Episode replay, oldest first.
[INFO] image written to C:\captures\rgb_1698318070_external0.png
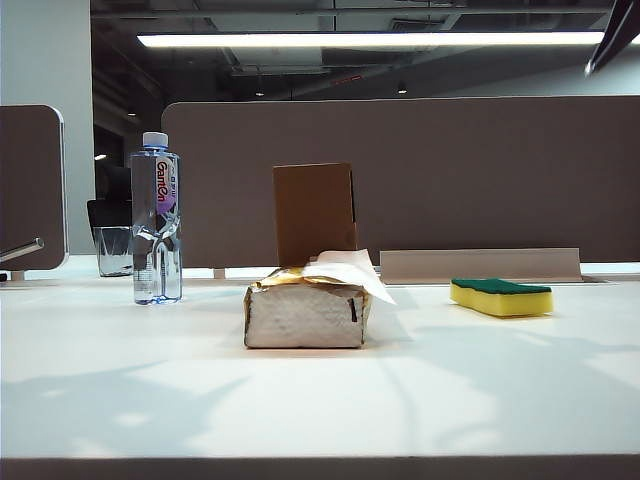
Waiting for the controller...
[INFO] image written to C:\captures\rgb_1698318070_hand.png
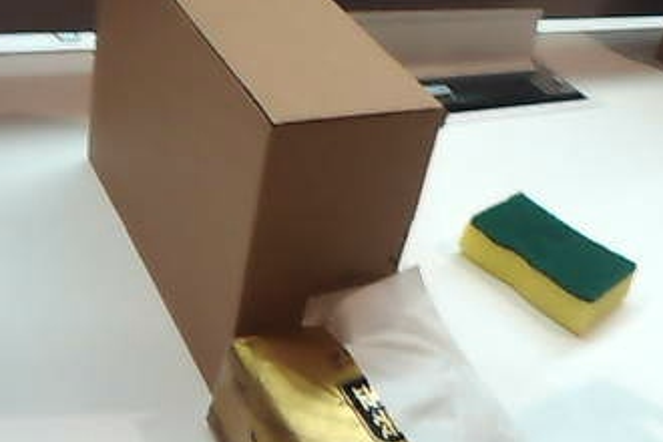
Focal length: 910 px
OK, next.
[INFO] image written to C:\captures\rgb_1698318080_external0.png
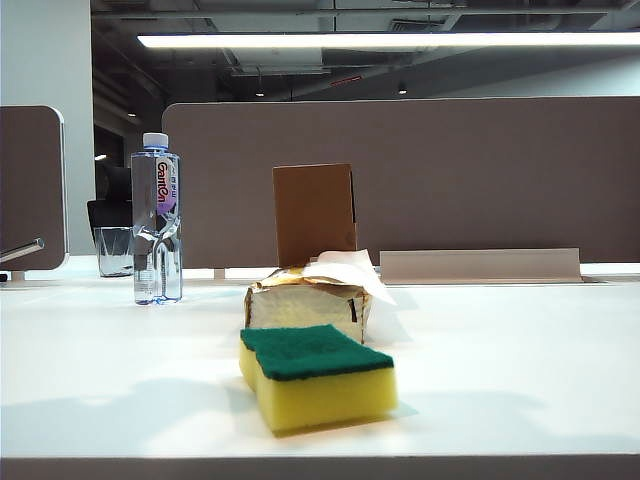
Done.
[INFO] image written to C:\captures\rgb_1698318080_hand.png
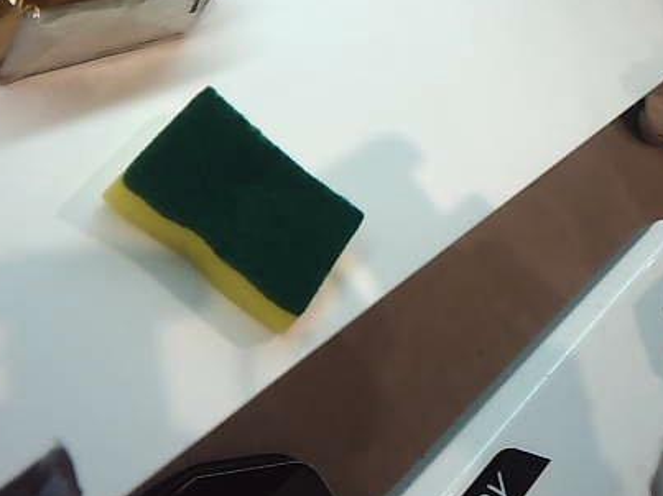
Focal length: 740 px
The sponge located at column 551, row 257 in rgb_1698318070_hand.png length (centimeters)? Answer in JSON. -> {"estimate_cm": 11}
